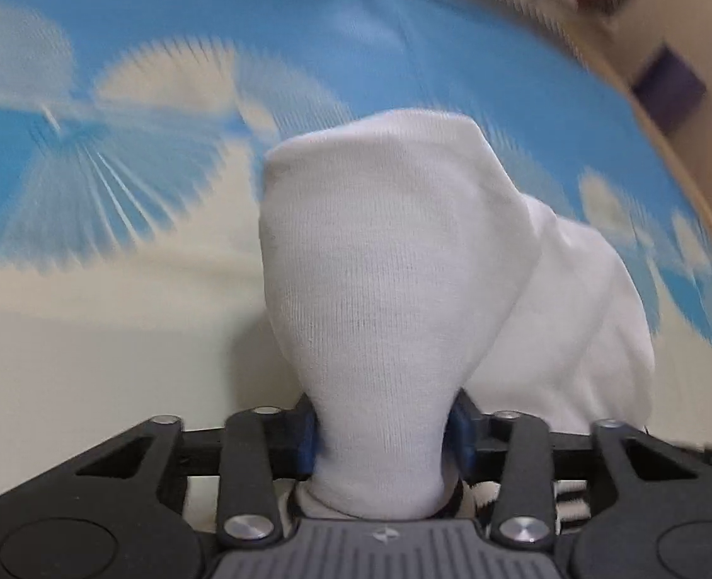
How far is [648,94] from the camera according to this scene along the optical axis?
1157mm

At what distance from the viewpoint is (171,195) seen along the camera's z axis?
12.64 inches

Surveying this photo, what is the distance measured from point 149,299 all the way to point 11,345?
0.095 m

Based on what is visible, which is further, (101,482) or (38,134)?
(38,134)

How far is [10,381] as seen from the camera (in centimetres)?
20.8

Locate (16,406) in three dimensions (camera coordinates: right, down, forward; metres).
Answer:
(-0.189, 0.065, 0.203)

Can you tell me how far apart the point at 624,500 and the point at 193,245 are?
0.972ft

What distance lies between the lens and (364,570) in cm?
5.4

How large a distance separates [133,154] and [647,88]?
145.8 cm

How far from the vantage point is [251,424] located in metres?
0.098

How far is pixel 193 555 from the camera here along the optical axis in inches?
2.13

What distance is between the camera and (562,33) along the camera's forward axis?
120.6 cm

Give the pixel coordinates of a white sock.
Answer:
(379,274)

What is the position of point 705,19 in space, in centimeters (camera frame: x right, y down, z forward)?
(110.0, -86.3, 99.4)

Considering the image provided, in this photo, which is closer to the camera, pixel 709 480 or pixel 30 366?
pixel 709 480

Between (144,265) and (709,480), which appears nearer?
(709,480)

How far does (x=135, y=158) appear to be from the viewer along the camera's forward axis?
1.067 ft

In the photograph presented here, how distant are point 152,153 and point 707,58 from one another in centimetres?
157.0
